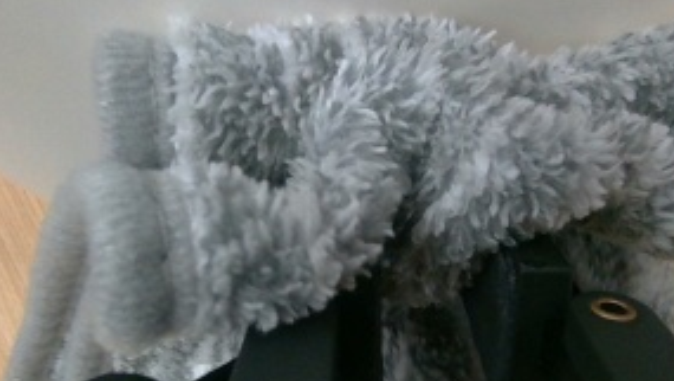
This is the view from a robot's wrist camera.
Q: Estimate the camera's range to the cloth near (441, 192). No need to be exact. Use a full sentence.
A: The estimated depth of the cloth near (441, 192) from the camera is 0.08 m.
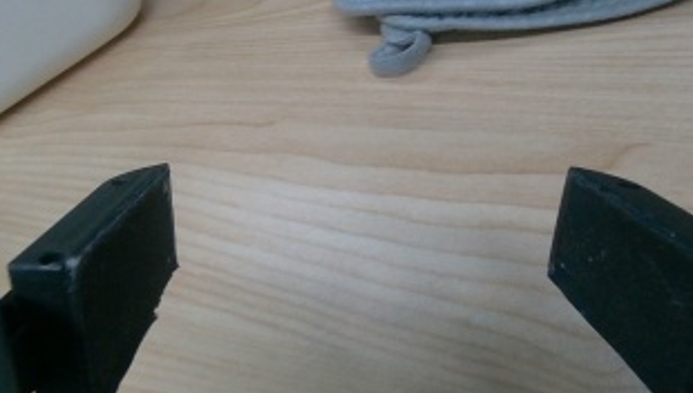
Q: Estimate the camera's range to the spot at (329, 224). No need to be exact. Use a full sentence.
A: The estimated depth of the spot at (329, 224) from the camera is 0.17 m.
